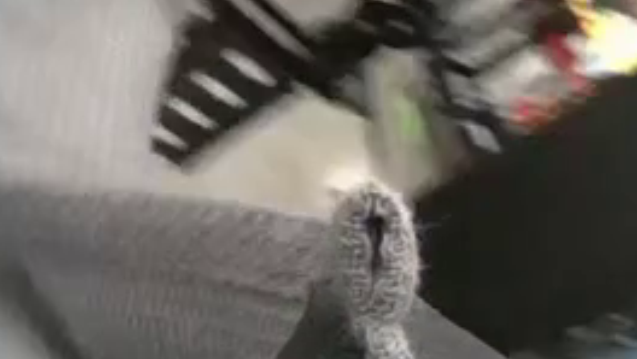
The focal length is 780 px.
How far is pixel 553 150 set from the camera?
2.228 metres

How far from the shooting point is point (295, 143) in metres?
2.510

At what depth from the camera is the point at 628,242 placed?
1906 mm

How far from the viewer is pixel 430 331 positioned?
0.286 feet

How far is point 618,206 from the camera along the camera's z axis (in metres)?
1.984

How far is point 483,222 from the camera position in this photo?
2261 millimetres

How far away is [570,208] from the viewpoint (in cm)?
208.0

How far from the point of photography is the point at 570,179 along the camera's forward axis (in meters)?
2.131
